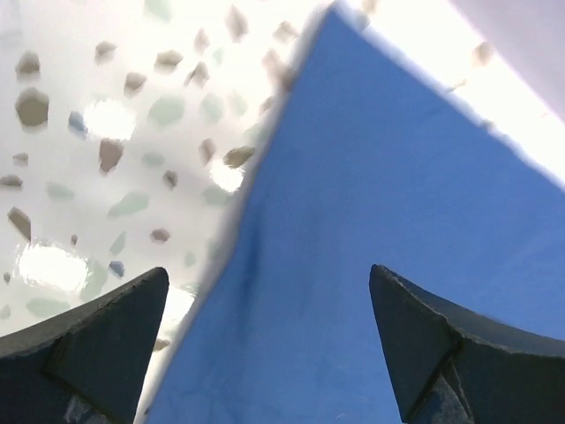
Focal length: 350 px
How far from the camera would you say the spot at pixel [191, 71] is, in cm? Approximately 21.8 cm
What distance separates the spot at pixel [504, 248] from the camera, in cm? Approximately 34.8 cm
Can you estimate how far the spot at pixel [504, 248] is from the spot at pixel [191, 71], in cm? Approximately 33.6 cm
which of the spot at pixel [430, 297] and the spot at pixel [380, 56] does the camera see from farther away The spot at pixel [380, 56]
The spot at pixel [38, 226] vs the spot at pixel [534, 275], which is nearer the lens? The spot at pixel [38, 226]
the depth at the spot at pixel [286, 150], in cm? Approximately 24.8 cm
Estimate the real-world distance between the spot at pixel [286, 150] and the spot at pixel [380, 56]. Measure in cm. Approximately 10.8 cm
